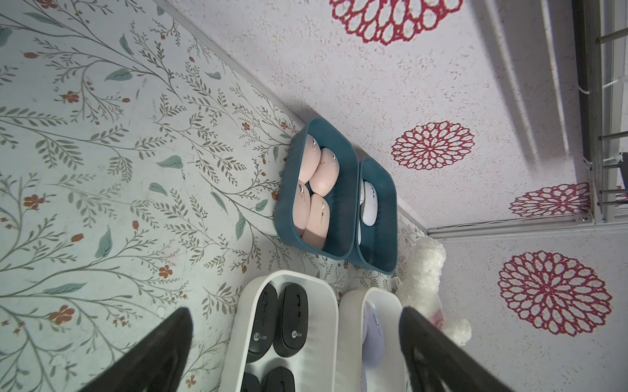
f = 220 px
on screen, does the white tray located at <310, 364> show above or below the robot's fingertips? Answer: Below
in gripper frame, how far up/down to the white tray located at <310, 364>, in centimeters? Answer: 31.1 down
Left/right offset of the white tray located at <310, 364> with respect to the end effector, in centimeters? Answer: 2.0 to the right
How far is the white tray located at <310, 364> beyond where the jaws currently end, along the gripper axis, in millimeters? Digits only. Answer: 142
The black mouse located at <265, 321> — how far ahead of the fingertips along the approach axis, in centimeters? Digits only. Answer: 13.4
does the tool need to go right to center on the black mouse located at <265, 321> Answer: No
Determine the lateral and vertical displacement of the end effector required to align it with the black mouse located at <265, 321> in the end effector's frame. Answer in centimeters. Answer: 4.7 to the left, 19.7 down
